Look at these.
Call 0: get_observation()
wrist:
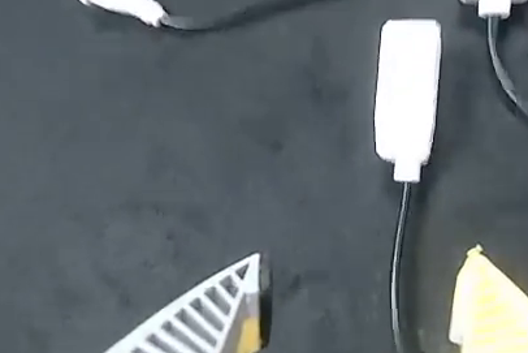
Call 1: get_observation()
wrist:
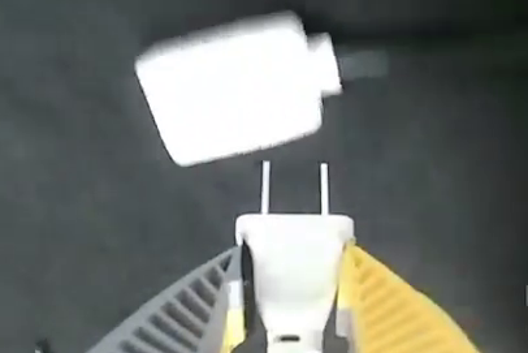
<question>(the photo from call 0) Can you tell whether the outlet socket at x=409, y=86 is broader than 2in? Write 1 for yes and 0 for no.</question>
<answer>0</answer>
